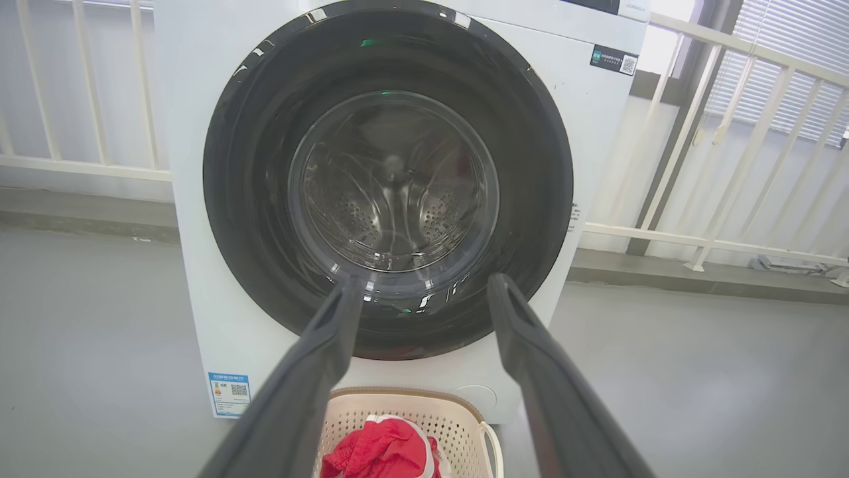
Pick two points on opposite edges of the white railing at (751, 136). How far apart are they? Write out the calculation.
Physical span ≈ 89.4 cm
Opposite edges: (716, 249), (778, 52)
Span in the image = √((778 - 716)² + (249 - 52)²) = 207 px
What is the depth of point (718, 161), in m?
1.461
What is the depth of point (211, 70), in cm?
38.2
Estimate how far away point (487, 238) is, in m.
0.507
